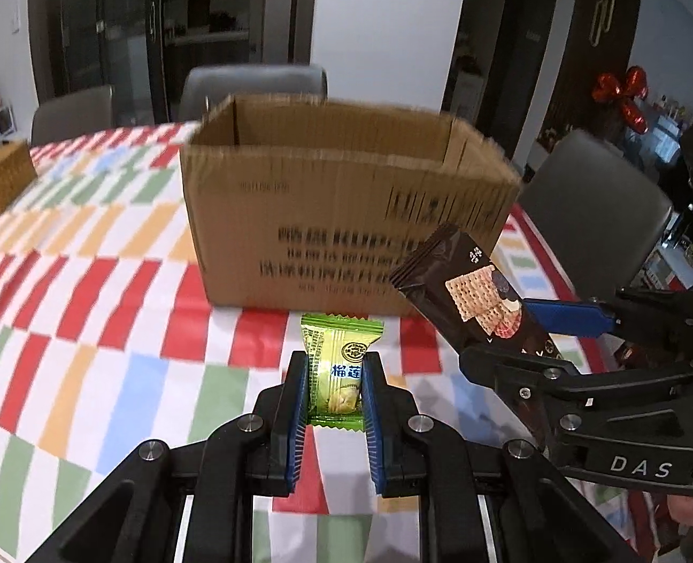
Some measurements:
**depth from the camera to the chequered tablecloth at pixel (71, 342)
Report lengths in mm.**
229 millimetres

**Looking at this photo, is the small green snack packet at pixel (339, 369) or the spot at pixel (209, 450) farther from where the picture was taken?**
the small green snack packet at pixel (339, 369)

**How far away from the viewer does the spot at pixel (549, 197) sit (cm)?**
72.0 centimetres

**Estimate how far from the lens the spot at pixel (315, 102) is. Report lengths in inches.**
11.3 inches

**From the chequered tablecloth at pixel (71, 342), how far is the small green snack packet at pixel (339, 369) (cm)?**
28.5 centimetres

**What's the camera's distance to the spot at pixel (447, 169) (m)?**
0.191 metres

